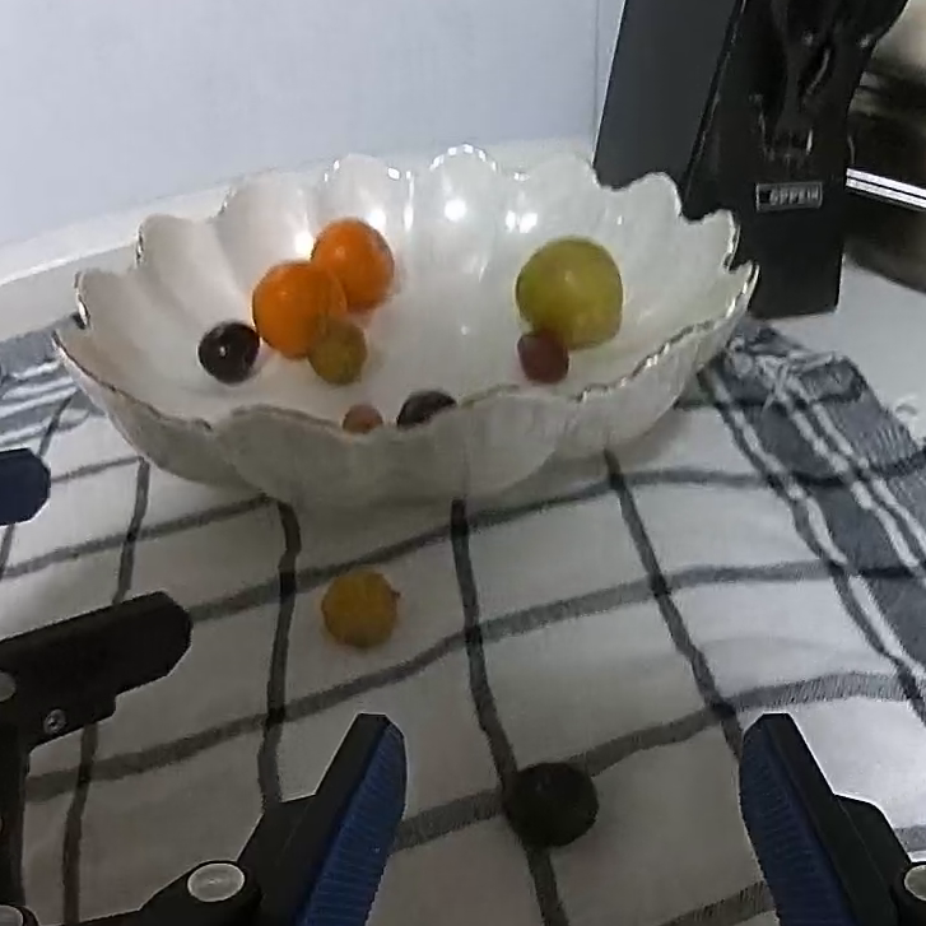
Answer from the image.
> In pixel coordinates, is x of the small black round fruit at [549, 800] minus x of the knife block at [690, 93] positive or negative?
negative
> Holding which one near the lens would still let the robot see more of the scene, the green fruit at [571, 288] or the small black round fruit at [549, 800]?
the small black round fruit
> Printing this photo line by line beginning at the top, would the knife block at [690, 93] start printing earlier than the small black round fruit at [549, 800]?
yes
> Does nudging the small black round fruit at [549, 800] on its left side, as the camera sees it, move it farther or closer, relative to the knife block at [690, 93]?
closer
> To crop the green fruit at [571, 288] out of the photo while keeping the small black round fruit at [549, 800], which edge should you trim from: top or bottom?
top
> If a fog effect that thickens with distance were added to this image, which of the small black round fruit at [549, 800] or the knife block at [690, 93] would look more washed out?
the knife block
